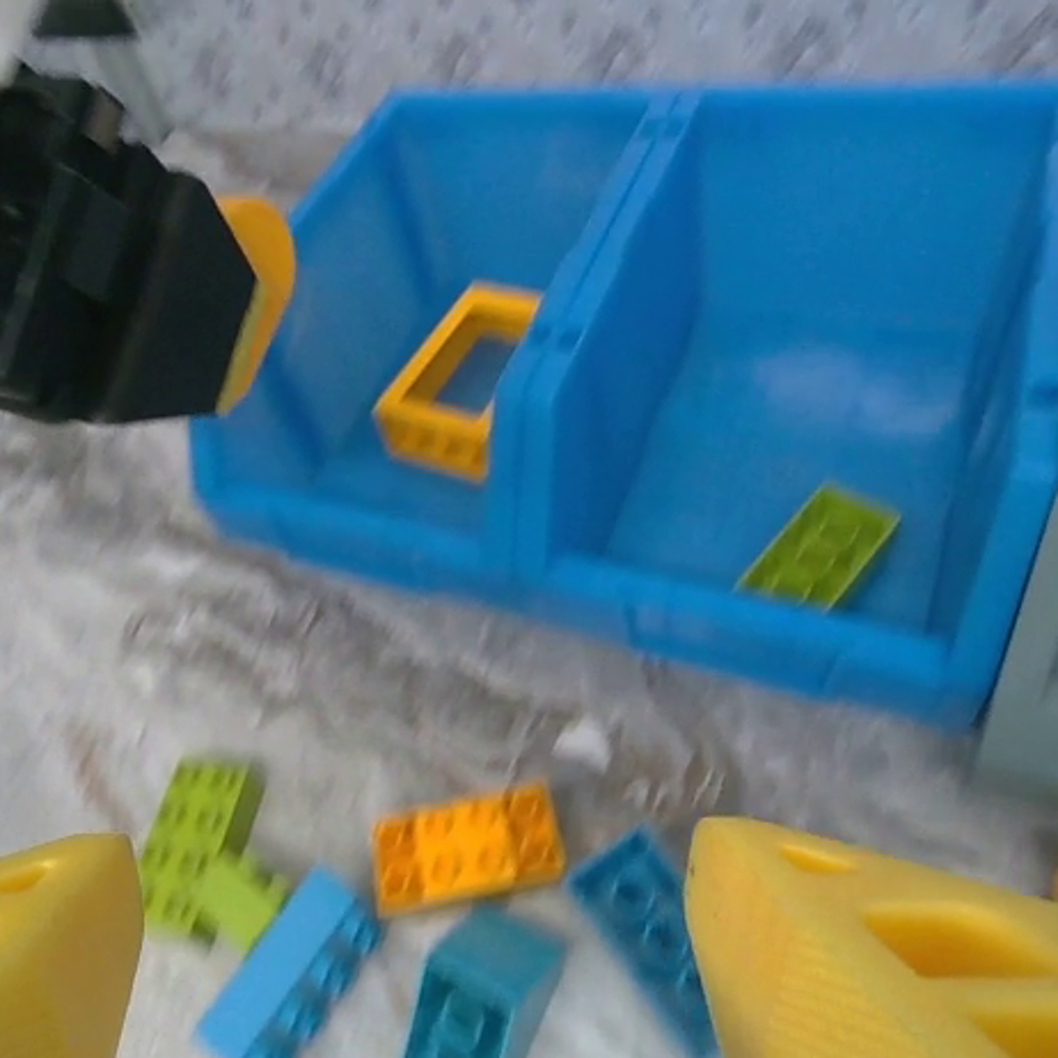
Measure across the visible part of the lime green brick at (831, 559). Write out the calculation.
Actual span ≈ 3.2 cm
Edge pixels: (787, 525), (857, 580)
Apparent span = sqrt((857 - 787)^2 + (580 - 525)^2) = 89 px
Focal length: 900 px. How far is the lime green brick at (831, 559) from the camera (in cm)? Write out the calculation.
Distance = focal length * actual span / apparent span = 900 * 3.2 / 89 = 32.4 cm
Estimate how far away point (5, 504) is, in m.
0.512
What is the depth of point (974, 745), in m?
0.259
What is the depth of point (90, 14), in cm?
19.7
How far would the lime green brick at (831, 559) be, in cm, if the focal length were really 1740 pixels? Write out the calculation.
Distance = focal length * actual span / apparent span = 1740 * 3.2 / 89 = 62.6 cm
